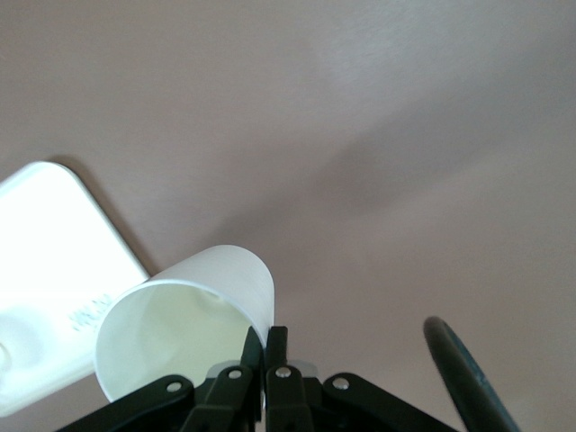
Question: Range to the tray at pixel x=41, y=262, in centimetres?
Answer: The camera is 37.2 centimetres from the tray at pixel x=41, y=262.

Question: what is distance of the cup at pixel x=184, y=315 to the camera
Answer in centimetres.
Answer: About 20.1 centimetres.

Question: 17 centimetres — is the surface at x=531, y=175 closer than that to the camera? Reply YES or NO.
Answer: NO.

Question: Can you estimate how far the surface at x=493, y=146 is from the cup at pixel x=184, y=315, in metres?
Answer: Around 0.291 metres.

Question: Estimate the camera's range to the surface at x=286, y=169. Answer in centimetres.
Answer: It's about 32.8 centimetres away.

